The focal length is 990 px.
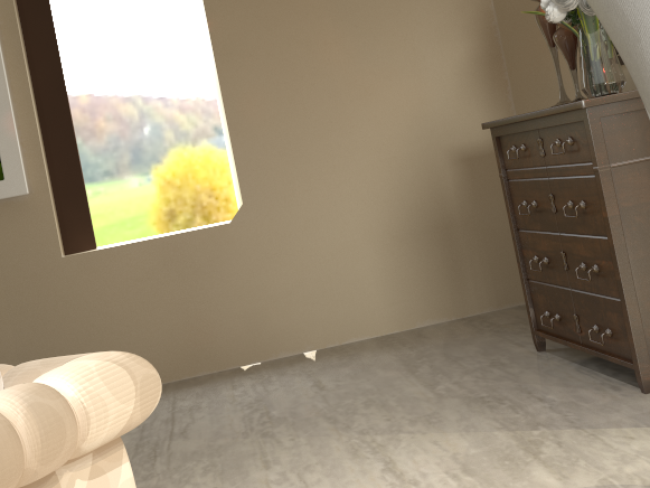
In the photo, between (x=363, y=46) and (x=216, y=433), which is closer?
(x=216, y=433)

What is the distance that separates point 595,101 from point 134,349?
2301 mm

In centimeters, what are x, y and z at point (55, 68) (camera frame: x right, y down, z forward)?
(-117, -76, 419)

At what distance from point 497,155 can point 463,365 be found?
29.0 inches

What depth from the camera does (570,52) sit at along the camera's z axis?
3.28 m

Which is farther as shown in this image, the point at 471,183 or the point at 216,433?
the point at 471,183

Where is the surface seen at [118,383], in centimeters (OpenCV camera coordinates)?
(-31, 21, 149)

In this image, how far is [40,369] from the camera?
1.55m

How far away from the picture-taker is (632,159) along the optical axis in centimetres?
274

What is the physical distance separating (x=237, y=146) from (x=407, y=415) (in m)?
1.66

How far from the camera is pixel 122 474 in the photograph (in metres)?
1.54

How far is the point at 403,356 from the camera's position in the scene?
385 cm

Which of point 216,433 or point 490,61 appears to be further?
point 490,61

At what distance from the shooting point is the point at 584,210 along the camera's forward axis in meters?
2.89

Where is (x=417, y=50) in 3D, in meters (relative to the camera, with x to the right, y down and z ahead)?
(0.41, -0.85, 4.34)

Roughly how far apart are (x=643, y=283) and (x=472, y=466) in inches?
28.9

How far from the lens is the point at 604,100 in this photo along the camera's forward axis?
2684 mm

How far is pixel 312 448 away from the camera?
285 cm

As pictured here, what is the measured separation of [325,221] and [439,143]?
613 mm

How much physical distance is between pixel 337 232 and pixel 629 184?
1.76 metres

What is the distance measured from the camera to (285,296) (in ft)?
14.1
